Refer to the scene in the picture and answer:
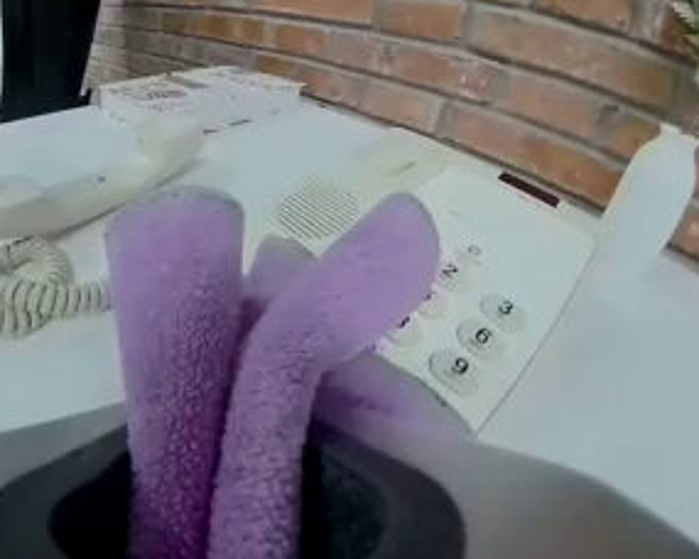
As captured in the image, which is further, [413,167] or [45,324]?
[413,167]

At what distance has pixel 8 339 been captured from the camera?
0.421 ft

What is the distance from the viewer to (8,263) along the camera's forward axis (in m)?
0.15

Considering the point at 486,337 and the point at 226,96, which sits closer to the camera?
the point at 486,337

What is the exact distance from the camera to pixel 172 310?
76 millimetres

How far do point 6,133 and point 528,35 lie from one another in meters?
0.62

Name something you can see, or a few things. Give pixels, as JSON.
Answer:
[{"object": "purple cloth", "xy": [236, 425]}]

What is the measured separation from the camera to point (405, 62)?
44.5cm

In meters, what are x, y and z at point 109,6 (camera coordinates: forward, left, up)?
(0.702, 0.631, 0.767)

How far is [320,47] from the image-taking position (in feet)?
1.61

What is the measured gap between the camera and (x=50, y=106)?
0.49m

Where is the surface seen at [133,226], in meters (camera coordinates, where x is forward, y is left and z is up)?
(0.080, 0.052, 0.012)

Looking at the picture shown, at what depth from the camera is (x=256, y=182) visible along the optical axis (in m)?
0.31

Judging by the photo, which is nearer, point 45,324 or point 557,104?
point 45,324

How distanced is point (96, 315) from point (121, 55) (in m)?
1.01

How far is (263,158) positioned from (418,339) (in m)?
0.27

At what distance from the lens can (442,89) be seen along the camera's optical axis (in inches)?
17.34

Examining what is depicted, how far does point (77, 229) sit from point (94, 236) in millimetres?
16
